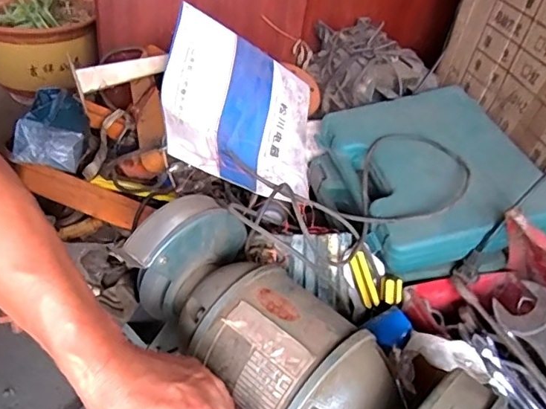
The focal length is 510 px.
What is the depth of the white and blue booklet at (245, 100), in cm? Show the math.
Edge pixels: (183, 1), (306, 198)
Actual size ≈ 32.0 cm
Apparent size = sqrt((306 - 183)^2 + (198 - 1)^2) = 232 px
Depth = focal length * actual size / apparent size = 510 * 32.0 / 232 = 70.3 cm
